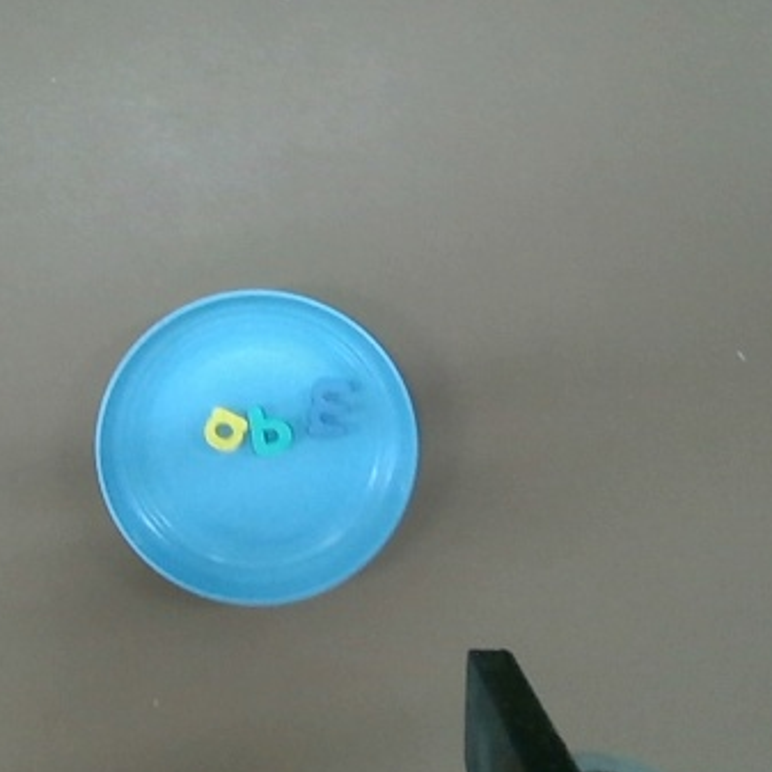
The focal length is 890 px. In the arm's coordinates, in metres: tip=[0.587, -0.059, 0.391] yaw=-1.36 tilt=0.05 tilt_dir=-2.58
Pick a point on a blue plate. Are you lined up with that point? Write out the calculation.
Blue plate: at (260, 434)
Going straight down, the gripper lands at: (237, 350)
Offset right in the image ≈ 0.013 m
Offset up in the image ≈ -0.053 m
Image right, in the arm's axes = (cos(yaw), sin(yaw)) = (cos(-1.36), sin(-1.36)) = (0.209, -0.978)
Image up, in the arm's axes = (-sin(yaw), cos(yaw)) = (0.978, 0.209)
Move = offset right × image right + offset up × image up = 0.013 × (0.209, -0.978) + (-0.053) × (0.978, 0.209) = (-0.049, -0.024) m
Target = tip + move = (0.587, -0.059) + (-0.049, -0.024) = (0.538, -0.083) m
Distance to move = √((-0.049)² + (-0.024)²) = 0.055 m
Lined up (within 0.02 m)? 0.055 ≥ 0.02, so no
